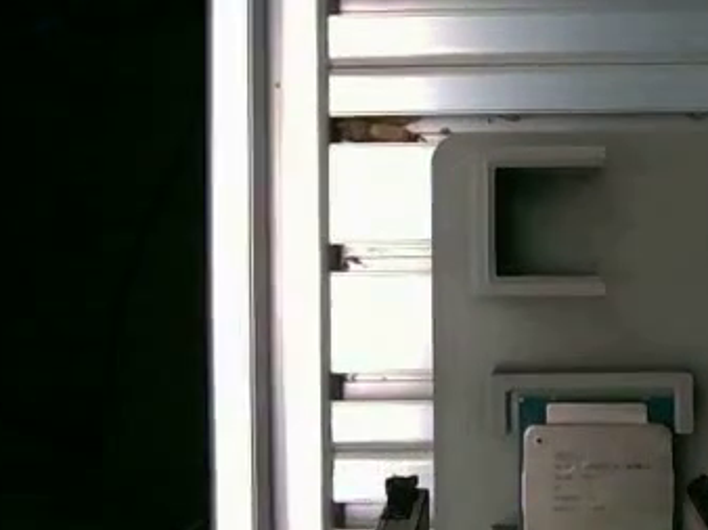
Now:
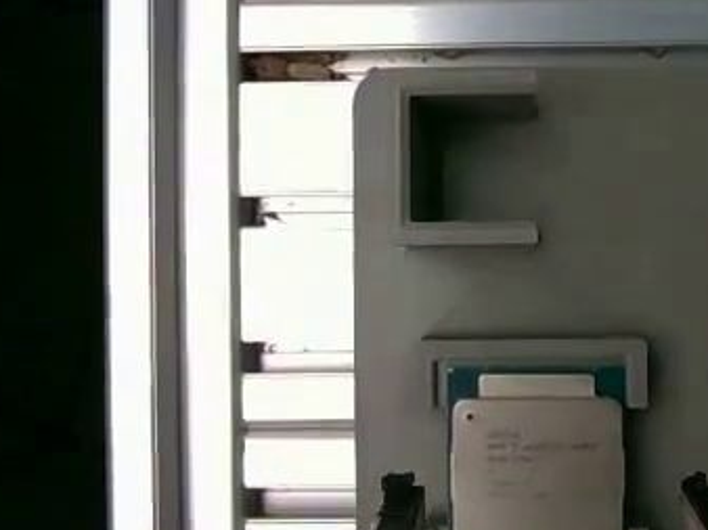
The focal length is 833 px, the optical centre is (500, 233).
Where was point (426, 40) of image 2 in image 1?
[491, 106]
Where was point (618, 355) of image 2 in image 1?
[668, 387]
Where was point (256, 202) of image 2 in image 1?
[341, 248]
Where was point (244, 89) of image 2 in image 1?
[333, 149]
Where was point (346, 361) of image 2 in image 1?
[424, 390]
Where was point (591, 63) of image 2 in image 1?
[640, 127]
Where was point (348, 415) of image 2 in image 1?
[426, 438]
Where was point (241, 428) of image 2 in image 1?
[330, 449]
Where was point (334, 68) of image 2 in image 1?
[409, 128]
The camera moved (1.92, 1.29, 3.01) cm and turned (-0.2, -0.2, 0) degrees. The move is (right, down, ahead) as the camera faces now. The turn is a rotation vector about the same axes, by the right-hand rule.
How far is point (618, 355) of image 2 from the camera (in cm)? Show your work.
In image 1: (668, 387)
Lens distortion: small
With the camera's turn undone = (668, 387) rotated by (0.2, 0.2, 0) degrees = (671, 384)
Parallax in x = 671 - 618 = 53 px
Pixels from centre = 671 - 500 = 171 px
Depth = (focal length * move right - pixels from centre * move ahead) / parallax = (833 * 1.92 - 171 * 3.01) / 53 = (1599.36 - 514.71) / 53 = 1084.65 / 53 = 20.5 cm
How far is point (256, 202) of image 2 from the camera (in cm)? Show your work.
In image 1: (341, 248)
Lens distortion: small
With the camera's turn undone = (341, 248) rotated by (0.2, 0.2, 0) degrees = (344, 245)
Parallax in x = 344 - 256 = 88 px
Pixels from centre = 344 - 500 = -156 px
Depth = (focal length * move right - pixels from centre * move ahead) / parallax = (833 * 1.92 - (-156) * 3.01) / 88 = (1599.36 - (-469.56)) / 88 = 2068.92 / 88 = 23.5 cm
